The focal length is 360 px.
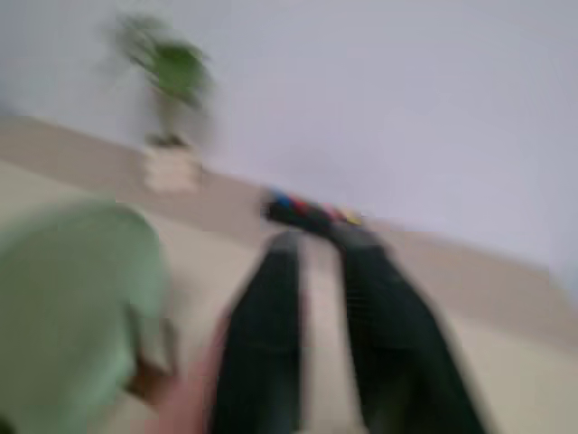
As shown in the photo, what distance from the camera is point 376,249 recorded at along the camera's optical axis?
0.252 ft

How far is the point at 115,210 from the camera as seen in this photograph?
25.4 centimetres

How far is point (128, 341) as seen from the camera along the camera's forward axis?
1.047 ft

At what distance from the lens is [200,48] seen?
63.6cm

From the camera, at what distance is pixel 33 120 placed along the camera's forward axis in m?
0.825

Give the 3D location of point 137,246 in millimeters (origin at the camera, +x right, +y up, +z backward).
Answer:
(-122, -25, -296)

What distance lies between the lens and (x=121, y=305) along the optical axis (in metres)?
0.297

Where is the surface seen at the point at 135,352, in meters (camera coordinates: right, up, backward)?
(-0.142, -0.128, -0.336)

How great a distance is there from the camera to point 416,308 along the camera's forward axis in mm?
64

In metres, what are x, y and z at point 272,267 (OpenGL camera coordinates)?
(-0.003, -0.010, -0.074)

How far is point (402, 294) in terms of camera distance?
66 mm

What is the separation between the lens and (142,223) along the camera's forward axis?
0.291 metres
